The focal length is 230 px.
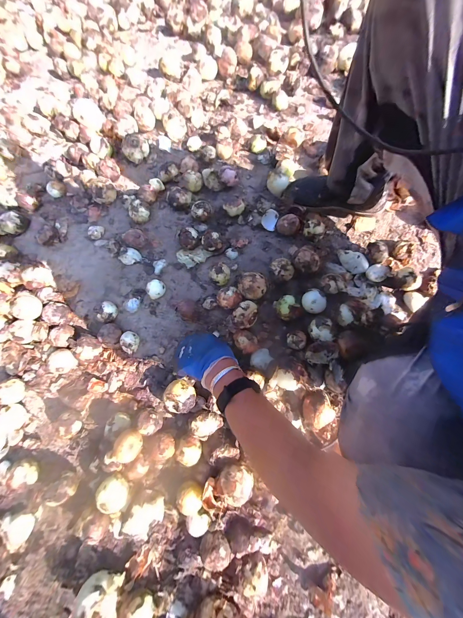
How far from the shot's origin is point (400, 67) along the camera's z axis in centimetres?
26.9

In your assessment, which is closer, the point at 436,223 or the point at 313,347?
the point at 436,223

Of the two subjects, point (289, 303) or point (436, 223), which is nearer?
point (436, 223)

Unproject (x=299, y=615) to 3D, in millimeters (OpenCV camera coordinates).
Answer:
(121, 541, 408)

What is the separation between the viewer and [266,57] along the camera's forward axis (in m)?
0.83

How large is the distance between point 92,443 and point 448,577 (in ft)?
1.97

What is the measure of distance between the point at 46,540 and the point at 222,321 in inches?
22.52

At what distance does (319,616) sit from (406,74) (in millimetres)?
827

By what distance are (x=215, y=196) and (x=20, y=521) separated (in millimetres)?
900

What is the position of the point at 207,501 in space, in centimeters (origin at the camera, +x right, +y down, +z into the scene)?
(-4.7, 36.7, 44.1)

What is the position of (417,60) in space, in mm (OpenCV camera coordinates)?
(204, -273, 254)

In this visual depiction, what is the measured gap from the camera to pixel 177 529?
1.485 feet

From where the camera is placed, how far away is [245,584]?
39.0 centimetres

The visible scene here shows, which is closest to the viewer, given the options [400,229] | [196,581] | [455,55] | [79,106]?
[455,55]

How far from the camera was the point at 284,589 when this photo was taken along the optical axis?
0.42 meters

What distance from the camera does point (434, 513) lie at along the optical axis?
0.487 ft

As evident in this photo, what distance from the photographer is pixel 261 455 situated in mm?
262

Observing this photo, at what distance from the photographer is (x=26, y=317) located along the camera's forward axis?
571 millimetres

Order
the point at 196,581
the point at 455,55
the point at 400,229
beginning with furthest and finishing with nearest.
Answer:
the point at 400,229 > the point at 196,581 > the point at 455,55

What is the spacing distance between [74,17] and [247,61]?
771mm

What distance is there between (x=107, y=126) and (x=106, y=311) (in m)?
0.67

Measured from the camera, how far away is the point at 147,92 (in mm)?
807

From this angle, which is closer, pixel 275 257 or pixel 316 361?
pixel 316 361
